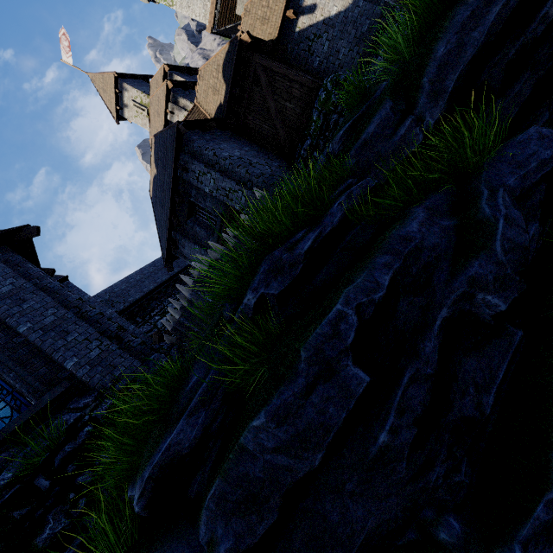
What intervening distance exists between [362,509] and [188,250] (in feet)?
41.3

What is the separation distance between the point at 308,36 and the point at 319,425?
15.8 metres

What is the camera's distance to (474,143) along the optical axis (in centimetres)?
360

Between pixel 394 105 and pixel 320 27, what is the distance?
11.0 metres

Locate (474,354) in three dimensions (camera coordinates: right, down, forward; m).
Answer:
(2.16, 0.85, 3.01)

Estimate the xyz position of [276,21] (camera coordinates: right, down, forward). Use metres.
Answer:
(-0.02, -11.49, 12.44)

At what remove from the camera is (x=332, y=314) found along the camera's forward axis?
2.45m

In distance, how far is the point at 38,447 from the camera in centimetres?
494

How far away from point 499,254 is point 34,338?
878 cm

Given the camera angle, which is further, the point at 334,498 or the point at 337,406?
the point at 334,498

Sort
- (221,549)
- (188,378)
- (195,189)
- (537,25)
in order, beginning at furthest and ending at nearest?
(195,189)
(537,25)
(188,378)
(221,549)

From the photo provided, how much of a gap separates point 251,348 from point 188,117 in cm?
1513

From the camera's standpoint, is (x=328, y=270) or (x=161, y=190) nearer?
(x=328, y=270)

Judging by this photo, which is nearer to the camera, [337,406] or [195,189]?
[337,406]

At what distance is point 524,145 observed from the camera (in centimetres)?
355

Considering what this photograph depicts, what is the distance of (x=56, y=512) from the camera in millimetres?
4395

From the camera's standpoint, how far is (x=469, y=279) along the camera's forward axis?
2754mm

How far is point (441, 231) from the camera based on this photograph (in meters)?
3.16

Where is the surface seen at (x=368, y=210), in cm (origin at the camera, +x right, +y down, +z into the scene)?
(136, -98, 409)

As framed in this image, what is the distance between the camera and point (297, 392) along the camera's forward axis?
235cm

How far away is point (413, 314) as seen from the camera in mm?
2779

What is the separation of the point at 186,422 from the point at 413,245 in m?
3.24

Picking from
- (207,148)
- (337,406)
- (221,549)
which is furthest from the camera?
(207,148)
